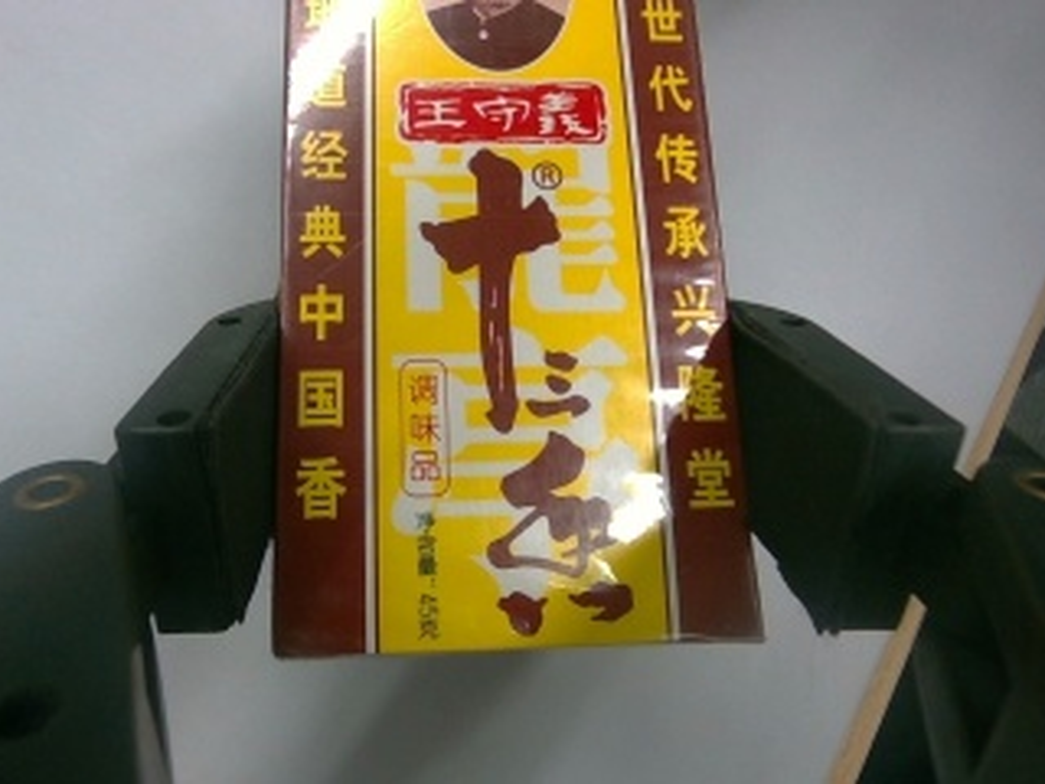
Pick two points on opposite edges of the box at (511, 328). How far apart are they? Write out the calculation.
Actual size: about 5.0 cm
Edges: (282, 328), (723, 328)
Apparent size = 723 - 282 = 441 px
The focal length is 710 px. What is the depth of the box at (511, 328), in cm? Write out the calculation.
Depth = focal length * actual size / apparent size = 710 * 5.0 / 441 = 8.0 cm
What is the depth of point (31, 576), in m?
0.05
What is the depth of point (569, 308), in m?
0.08
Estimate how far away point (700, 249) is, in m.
0.08
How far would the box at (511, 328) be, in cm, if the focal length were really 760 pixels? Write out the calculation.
Depth = focal length * actual size / apparent size = 760 * 5.0 / 441 = 8.6 cm
